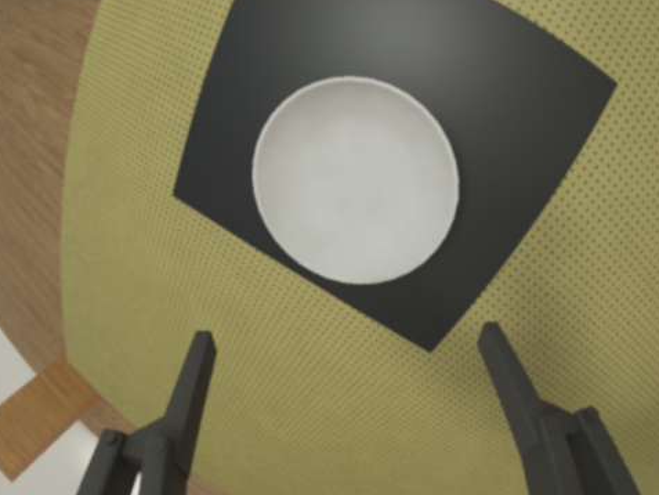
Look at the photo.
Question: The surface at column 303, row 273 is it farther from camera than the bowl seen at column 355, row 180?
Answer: yep

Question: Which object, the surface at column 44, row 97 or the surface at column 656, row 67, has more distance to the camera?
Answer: surface at column 44, row 97

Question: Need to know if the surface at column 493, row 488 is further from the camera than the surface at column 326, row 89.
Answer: yep

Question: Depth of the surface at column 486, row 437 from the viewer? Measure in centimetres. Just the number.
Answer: 38.4

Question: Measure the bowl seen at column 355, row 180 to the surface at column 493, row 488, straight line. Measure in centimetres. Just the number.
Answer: 48.5

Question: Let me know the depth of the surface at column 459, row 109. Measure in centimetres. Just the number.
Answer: 26.7

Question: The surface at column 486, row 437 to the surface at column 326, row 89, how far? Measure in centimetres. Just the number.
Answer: 43.2

